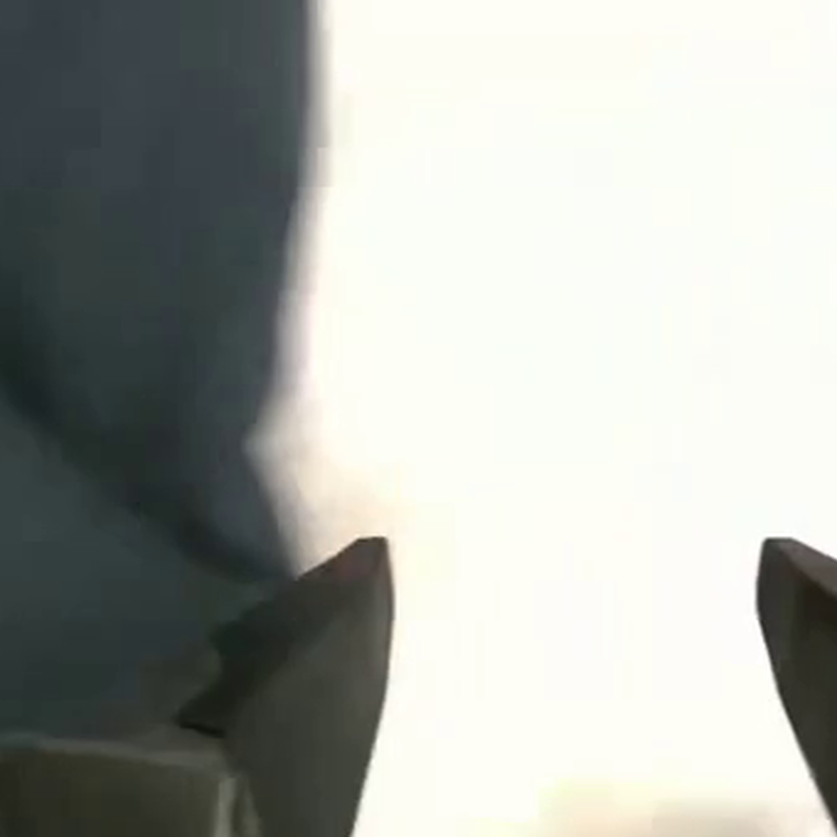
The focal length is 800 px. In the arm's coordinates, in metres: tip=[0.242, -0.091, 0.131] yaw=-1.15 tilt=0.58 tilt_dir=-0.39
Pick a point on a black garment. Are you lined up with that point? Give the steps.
Black garment: pixel (65, 496)
Where the gripper would land: (351, 525)
Error right in the picture ~ -0.068 m
Error up in the picture ~ 0.010 m
Picture right, in the arm's axes = (cos(yaw), sin(yaw)) = (cos(-1.15), sin(-1.15)) = (0.408, -0.913)
Picture up, in the arm's axes = (-sin(yaw), cos(yaw)) = (0.913, 0.408)
Move = error right * picture right + error up * picture up = -0.068 * (0.408, -0.913) + 0.010 * (0.913, 0.408) = (-0.019, 0.066) m
Goal = tip + move = (0.242, -0.091) + (-0.019, 0.066) = (0.223, -0.025) m
Length of the move = sqrt((-0.019)**2 + 0.066**2) = 0.069 m
Lined up (within 0.02 m)? 0.069 >= 0.02, so no
